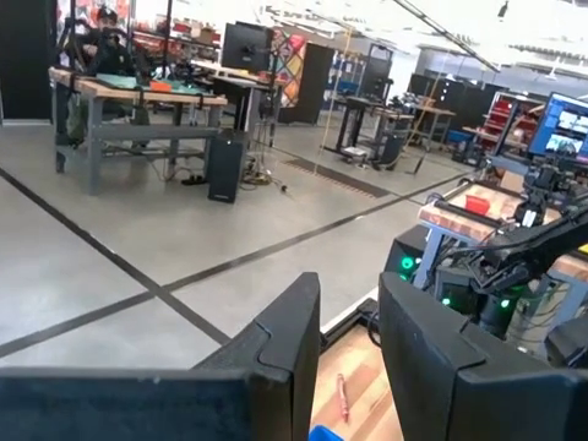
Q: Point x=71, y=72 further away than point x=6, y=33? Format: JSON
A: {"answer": false}
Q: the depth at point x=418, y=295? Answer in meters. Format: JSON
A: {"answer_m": 0.09}
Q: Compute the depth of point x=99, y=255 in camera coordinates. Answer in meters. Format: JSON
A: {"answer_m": 2.49}
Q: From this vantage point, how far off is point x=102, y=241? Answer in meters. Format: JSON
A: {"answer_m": 2.66}
